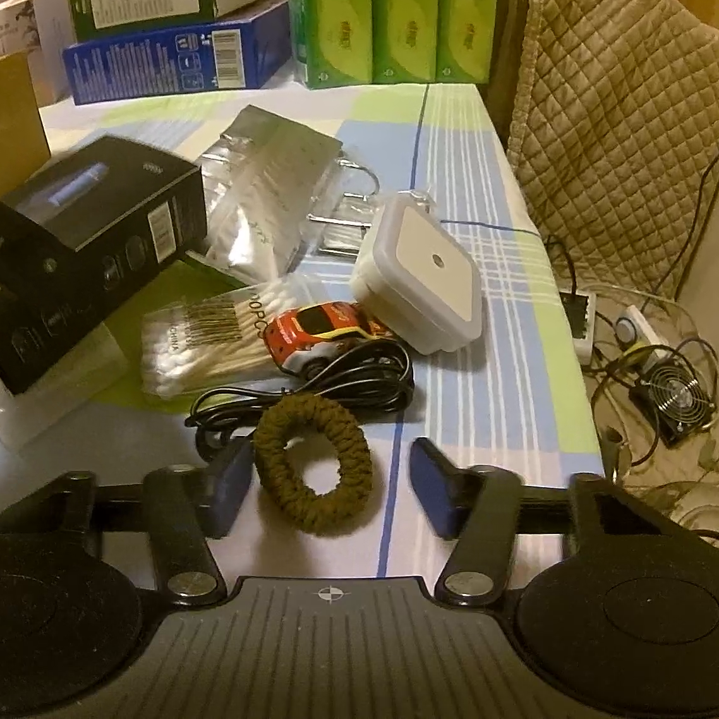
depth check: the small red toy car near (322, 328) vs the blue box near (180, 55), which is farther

The blue box

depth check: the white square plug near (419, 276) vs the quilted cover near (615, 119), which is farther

The quilted cover

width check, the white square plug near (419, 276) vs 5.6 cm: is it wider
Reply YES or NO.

YES

